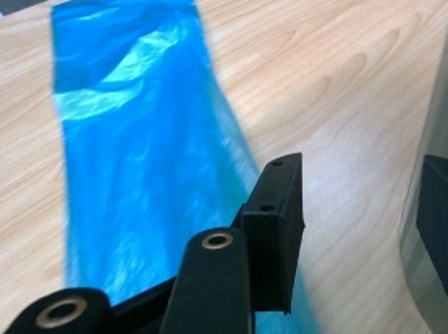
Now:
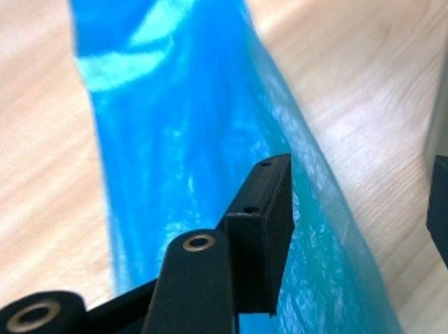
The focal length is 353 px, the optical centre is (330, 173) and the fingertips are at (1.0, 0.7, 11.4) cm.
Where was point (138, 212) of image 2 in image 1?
[97, 229]
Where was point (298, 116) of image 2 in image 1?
[244, 148]
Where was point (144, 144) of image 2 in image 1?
[109, 168]
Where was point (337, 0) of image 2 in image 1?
[288, 57]
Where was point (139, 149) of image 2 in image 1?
[104, 172]
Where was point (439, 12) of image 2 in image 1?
[374, 66]
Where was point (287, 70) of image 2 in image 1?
[239, 111]
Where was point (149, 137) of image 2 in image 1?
[114, 162]
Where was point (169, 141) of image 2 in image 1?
[131, 166]
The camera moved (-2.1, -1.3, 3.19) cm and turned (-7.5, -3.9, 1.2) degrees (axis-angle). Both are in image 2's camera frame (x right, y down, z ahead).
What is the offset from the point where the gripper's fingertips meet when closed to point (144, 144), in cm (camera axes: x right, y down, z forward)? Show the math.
Same point in image 1: (109, 168)
Lens distortion: small
With the camera's turn undone = (109, 168) rotated by (7.5, 3.9, -1.2) degrees = (139, 127)
Shift in y = 127 - 144 = -17 px
Pixels from centre = 127 - 173 = -46 px
Depth = (focal length × move down - pixels from centre × move ahead) / shift = (353 × (-1.3) - (-46) × 3.19) / (-17) = (-458.9 - (-146.74)) / (-17) = -312.16 / (-17) = 18.4 cm
Right of the camera = (x - centre x) × depth / focal length = (144 - 330) × 18.4 / 353 = -9.7 cm
Down from the camera = (y - centre y) × depth / focal length = (144 - 173) × 18.4 / 353 = -1.5 cm
From the fingertips = (right, down, depth) - fingertips = (-9.7, -1.5, 18.4) - (1.0, 0.7, 11.4) = (-10.7, -2.2, 7.0) cm
Between the fingers? no
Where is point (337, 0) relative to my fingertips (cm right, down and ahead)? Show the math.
Same point in image 1: (288, 57)
Lens distortion: small
With the camera's turn undone = (288, 57) rotated by (7.5, 3.9, -1.2) degrees = (308, 5)
Shift in x = 308 - 337 = -29 px
Pixels from centre = 308 - 330 = -22 px
Depth = (focal length × move right - pixels from centre × move ahead) / shift = (353 × (-2.1) - (-22) × 3.19) / (-29) = (-741.3 - (-70.18)) / (-29) = -671.12 / (-29) = 23.1 cm
Right of the camera = (x - centre x) × depth / focal length = (337 - 330) × 23.1 / 353 = 0.5 cm
Down from the camera = (y - centre y) × depth / focal length = (0 - 173) × 23.1 / 353 = -11.3 cm
From the fingertips = (right, down, depth) - fingertips = (0.5, -11.3, 23.1) - (1.0, 0.7, 11.4) = (-0.5, -12.0, 11.7) cm
Between the fingers? no
